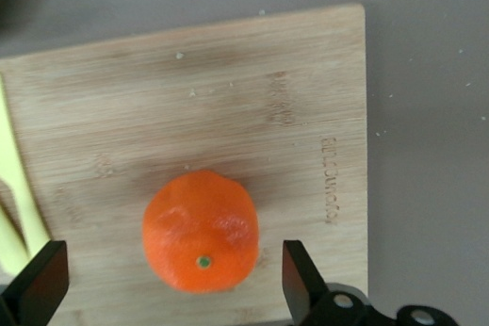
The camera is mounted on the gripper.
Give me the depth of the orange @ (200, 231). (in centimetres) Roughly is fine. Spell it out. Answer: Twenty centimetres.
Any idea how wide the orange @ (200, 231) is, in centimetres? Roughly is fine. Spell it out. Answer: Seven centimetres.
